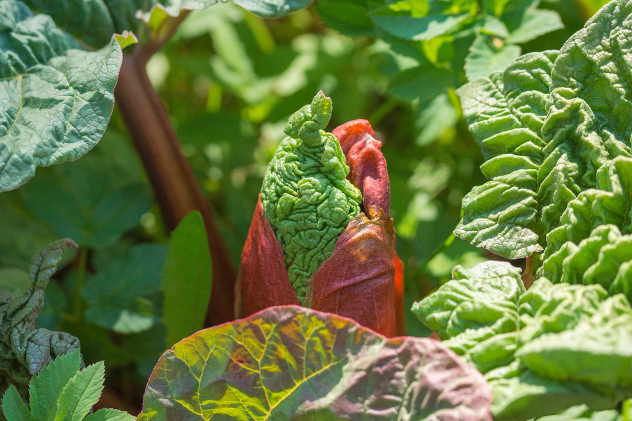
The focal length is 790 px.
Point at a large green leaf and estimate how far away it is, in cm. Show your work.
Location: (507, 155)
Edge pixels: (498, 252), (517, 58)
Apparent size = sqrt((517 - 498)^2 + (252 - 58)^2) = 195 px
Real size: about 8.4 cm
Distance = focal length * real size / apparent size = 790 * 8.4 / 195 = 34.0 cm
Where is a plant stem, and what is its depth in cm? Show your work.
Location: (171, 174)
Edge pixels: (124, 57), (232, 318)
Apparent size = sqrt((232 - 124)^2 + (318 - 57)^2) = 282 px
Real size: about 15.5 cm
Distance = focal length * real size / apparent size = 790 * 15.5 / 282 = 43.4 cm
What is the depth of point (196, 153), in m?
0.540
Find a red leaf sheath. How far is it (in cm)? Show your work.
Location: (360, 275)
Edge pixels: (351, 317), (373, 206)
Apparent size = sqrt((373 - 351)^2 + (317 - 206)^2) = 113 px
Real size: about 4.7 cm
Distance = focal length * real size / apparent size = 790 * 4.7 / 113 = 32.9 cm
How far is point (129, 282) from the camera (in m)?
0.411
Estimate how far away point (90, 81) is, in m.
0.339
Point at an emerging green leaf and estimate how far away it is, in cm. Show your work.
Location: (308, 192)
Edge pixels: (300, 301), (317, 93)
Apparent size = sqrt((317 - 300)^2 + (301 - 93)^2) = 209 px
Real size: about 8.7 cm
Distance = focal length * real size / apparent size = 790 * 8.7 / 209 = 32.9 cm
